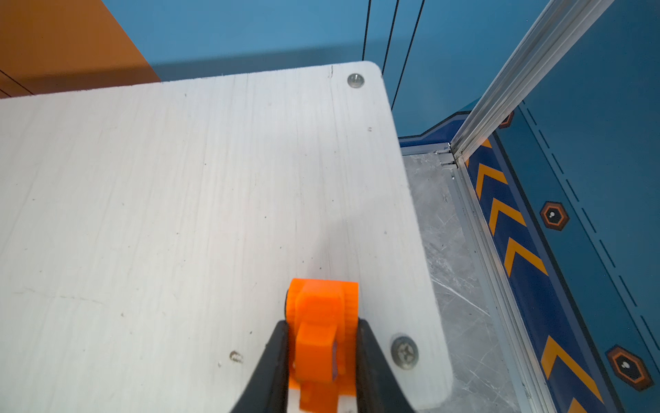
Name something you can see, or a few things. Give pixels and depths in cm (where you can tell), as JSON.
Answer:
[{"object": "screw cap", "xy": [404, 352], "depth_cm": 10.4}, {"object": "orange car", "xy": [321, 304]}]

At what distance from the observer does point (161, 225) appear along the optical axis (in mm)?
134

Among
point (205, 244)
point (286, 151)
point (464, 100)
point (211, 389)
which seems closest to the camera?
point (211, 389)

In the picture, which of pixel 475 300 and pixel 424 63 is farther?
pixel 475 300

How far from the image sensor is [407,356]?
4.06 inches

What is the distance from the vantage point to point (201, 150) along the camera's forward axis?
15.3cm

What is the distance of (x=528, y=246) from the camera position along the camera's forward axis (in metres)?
0.43

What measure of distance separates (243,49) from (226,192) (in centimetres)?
28.6

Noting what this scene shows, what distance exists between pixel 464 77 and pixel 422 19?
0.15 metres

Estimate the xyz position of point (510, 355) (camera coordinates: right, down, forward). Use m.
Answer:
(0.326, 0.252, 0.400)

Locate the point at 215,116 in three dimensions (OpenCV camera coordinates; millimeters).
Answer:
(-75, -55, 163)

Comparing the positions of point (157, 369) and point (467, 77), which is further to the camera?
point (467, 77)

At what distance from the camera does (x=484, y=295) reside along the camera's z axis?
432 mm

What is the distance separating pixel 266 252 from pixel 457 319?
43.8 centimetres

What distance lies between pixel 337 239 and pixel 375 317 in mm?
40

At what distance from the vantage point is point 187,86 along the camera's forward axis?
17.5 centimetres

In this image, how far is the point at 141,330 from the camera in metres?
0.11

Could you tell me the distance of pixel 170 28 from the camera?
30.3 cm
